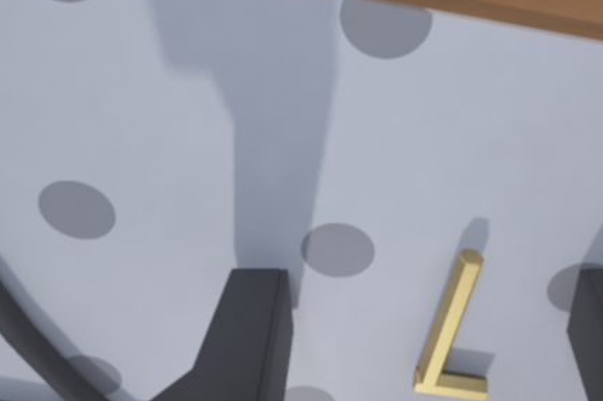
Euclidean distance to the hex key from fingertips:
7 mm
